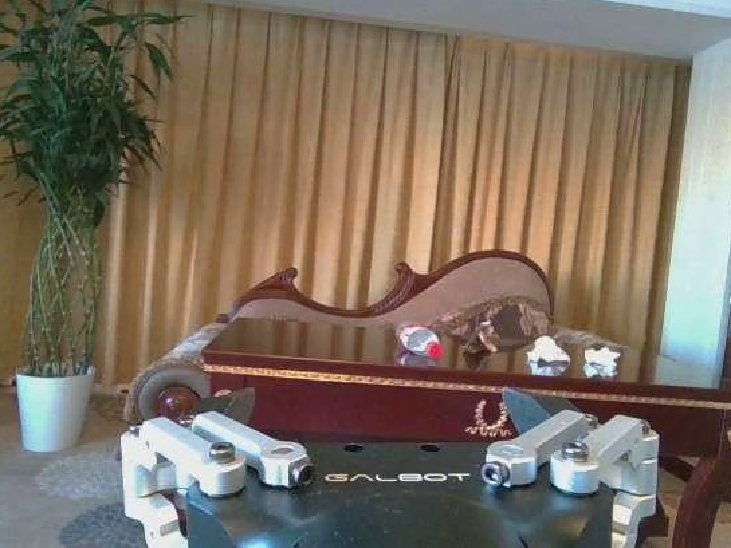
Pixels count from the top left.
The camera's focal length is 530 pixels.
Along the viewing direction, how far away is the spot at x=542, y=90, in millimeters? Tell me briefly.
Seen from the camera, the spot at x=542, y=90 lies at a depth of 3313mm.
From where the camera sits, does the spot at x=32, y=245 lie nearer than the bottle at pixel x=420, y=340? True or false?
False
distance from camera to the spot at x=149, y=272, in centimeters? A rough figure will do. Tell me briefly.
The spot at x=149, y=272 has a depth from the camera of 306cm.
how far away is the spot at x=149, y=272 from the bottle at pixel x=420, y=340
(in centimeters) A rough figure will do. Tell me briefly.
Measured point to point, the bottle at pixel x=420, y=340 and the spot at x=149, y=272 are 236cm apart.
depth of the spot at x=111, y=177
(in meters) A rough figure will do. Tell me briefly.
In camera coordinates, the spot at x=111, y=177 has a depth of 2.31m.
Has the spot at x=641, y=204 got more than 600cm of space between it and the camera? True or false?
False
